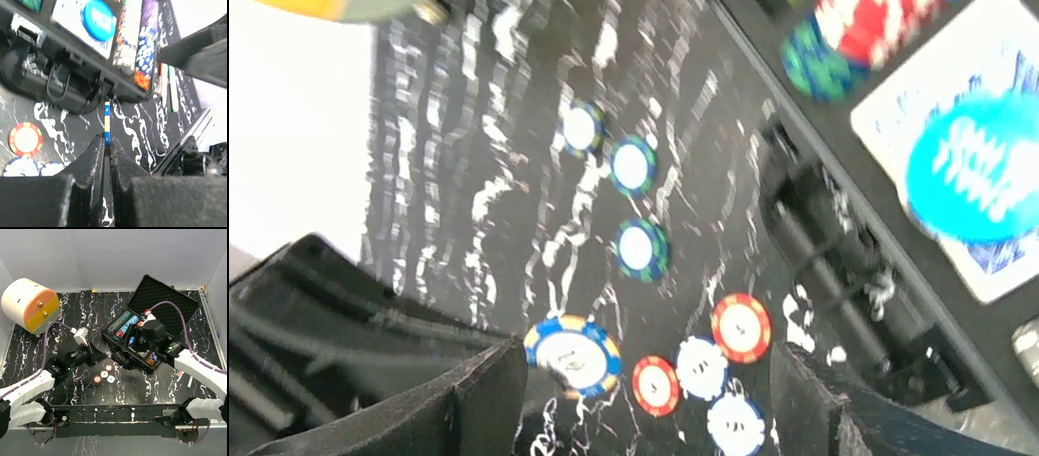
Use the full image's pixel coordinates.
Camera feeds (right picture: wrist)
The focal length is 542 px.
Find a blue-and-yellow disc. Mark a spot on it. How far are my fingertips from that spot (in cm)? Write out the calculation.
Where the fingertips would meet: pixel (644, 352), depth ≈ 14.9 cm
Blue-and-yellow disc: pixel (575, 354), depth ≈ 21.7 cm
Ahead = object depth − fingertip depth = 21.7 − 14.9 = 6.8 cm
Right of the fingertips ≈ -3.2 cm
Down from the fingertips ≈ 0.9 cm
Distance = √(ahead² + right² + down²) = √(6.8² + (-3.2)² + 0.9²) = 7.6 cm
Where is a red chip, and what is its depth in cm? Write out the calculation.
Position in the image: (740, 326)
Opposite edges: (740, 292), (740, 362)
Apparent size = 362 − 292 = 70 px
Actual size ≈ 4.2 cm
Depth = focal length × actual size / apparent size = 542 × 4.2 / 70 = 32.5 cm
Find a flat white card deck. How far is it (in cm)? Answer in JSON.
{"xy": [1016, 171], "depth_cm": 17.3}
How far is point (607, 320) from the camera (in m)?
0.397
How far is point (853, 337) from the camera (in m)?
0.263
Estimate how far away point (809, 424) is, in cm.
10.8
